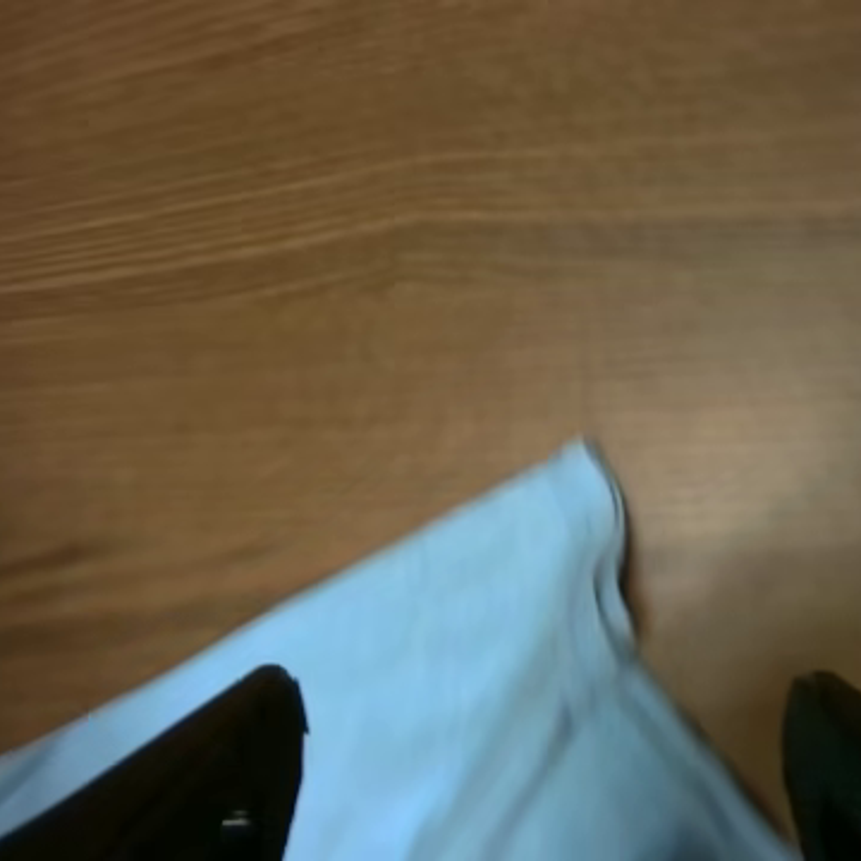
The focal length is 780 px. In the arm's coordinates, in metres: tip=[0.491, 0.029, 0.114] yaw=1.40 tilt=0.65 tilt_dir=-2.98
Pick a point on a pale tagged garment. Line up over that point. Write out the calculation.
Pale tagged garment: pixel (503, 745)
Going straight down, the gripper lands at: (649, 634)
Offset right in the image ≈ -0.041 m
Offset up in the image ≈ -0.030 m
Image right, in the arm's axes = (cos(yaw), sin(yaw)) = (cos(1.40), sin(1.40)) = (0.170, 0.985)
Image up, in the arm's axes = (-sin(yaw), cos(yaw)) = (-0.985, 0.170)
Move = offset right · image right + offset up · image up = -0.041 · (0.170, 0.985) + (-0.030) · (-0.985, 0.170) = (0.023, -0.045) m
New position = tip + move = (0.491, 0.029) + (0.023, -0.045) = (0.514, -0.016) m
Length of the move = √(0.023² + (-0.045)²) = 0.051 m
Lined up before the move (within 0.02 m)? 0.051 ≥ 0.02, so no
